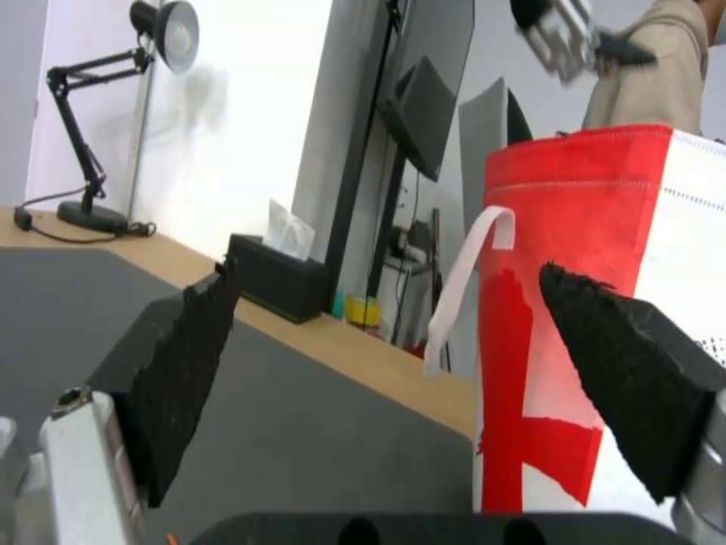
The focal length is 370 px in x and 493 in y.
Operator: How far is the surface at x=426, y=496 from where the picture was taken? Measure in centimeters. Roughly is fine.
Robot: 43 centimeters.
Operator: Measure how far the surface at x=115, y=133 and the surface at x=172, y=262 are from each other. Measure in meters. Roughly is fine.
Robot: 0.47 meters.
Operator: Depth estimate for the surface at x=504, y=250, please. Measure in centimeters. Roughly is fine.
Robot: 27 centimeters.
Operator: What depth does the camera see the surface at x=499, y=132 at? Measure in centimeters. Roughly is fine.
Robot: 161 centimeters.
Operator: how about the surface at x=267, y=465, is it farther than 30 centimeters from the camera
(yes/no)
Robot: Yes.
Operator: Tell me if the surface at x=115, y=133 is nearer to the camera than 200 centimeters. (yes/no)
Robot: Yes.
